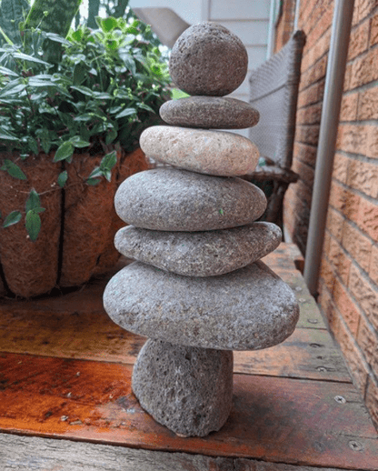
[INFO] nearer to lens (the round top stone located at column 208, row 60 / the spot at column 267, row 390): the round top stone located at column 208, row 60
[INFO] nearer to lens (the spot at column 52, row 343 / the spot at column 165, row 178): the spot at column 165, row 178
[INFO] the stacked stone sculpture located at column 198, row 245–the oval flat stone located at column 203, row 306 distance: 5.9 cm
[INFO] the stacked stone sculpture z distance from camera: 59.8 cm
